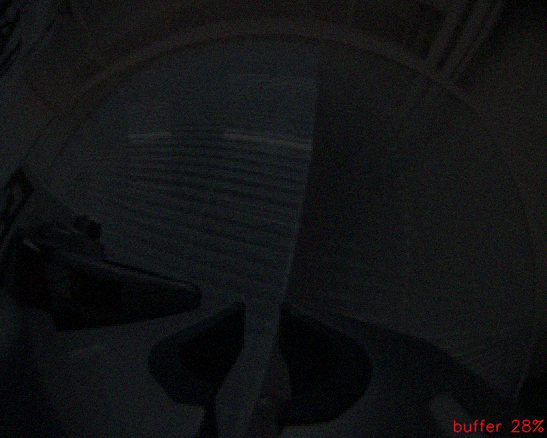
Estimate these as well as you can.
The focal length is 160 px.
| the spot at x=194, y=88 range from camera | 38.7cm |
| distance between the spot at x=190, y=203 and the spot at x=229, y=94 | 32.9cm |
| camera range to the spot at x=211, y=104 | 34.0cm |
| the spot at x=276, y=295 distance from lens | 19.1cm |
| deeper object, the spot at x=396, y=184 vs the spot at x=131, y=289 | The spot at x=396, y=184 |
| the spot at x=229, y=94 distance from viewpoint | 35.4cm |
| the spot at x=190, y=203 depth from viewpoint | 24.2cm |
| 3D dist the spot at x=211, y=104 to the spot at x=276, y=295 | 45.2cm |
